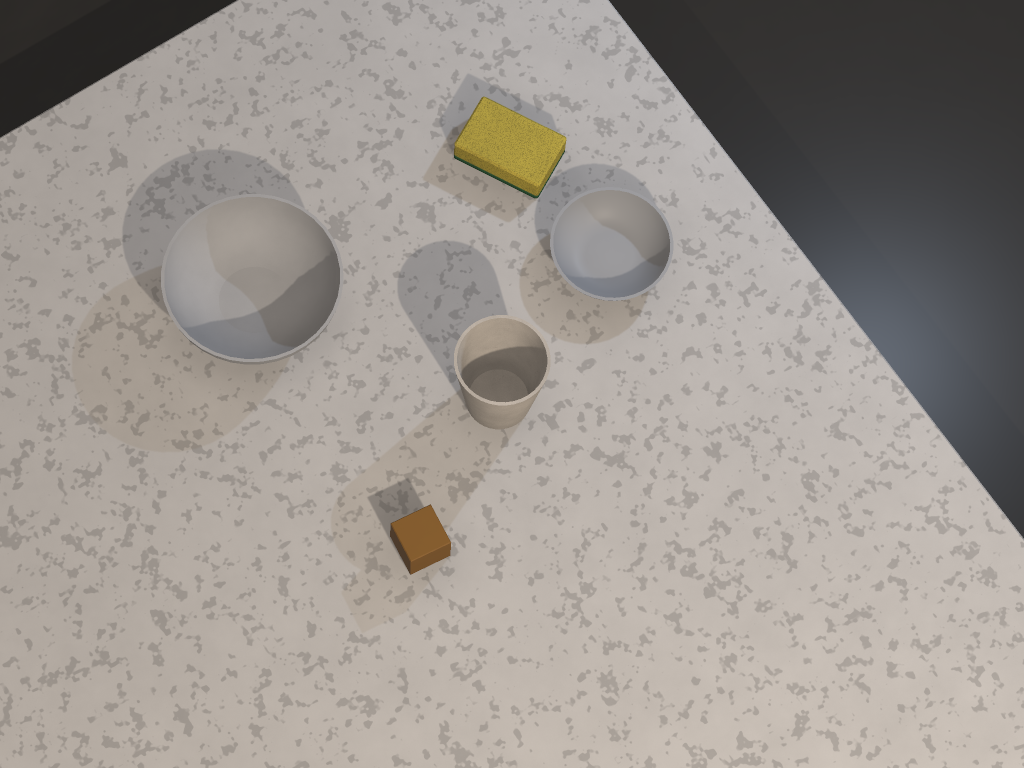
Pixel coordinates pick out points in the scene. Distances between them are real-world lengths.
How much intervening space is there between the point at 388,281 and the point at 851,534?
484 millimetres

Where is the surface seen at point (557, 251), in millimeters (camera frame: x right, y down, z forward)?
(42, -122, 2826)

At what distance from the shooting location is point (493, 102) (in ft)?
9.41

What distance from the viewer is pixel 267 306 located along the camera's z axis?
9.233 feet

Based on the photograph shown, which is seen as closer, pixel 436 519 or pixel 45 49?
pixel 436 519

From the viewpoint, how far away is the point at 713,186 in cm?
288.0

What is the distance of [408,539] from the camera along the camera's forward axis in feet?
8.87

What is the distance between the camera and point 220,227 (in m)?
2.81

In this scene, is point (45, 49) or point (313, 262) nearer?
point (313, 262)

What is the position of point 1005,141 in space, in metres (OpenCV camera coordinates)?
(0.579, -0.284, 3.593)

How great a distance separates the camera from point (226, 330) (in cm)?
280.3

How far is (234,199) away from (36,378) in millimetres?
243

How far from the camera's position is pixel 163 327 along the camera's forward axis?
280.7cm

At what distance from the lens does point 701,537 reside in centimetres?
275.7

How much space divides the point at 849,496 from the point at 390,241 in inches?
19.09
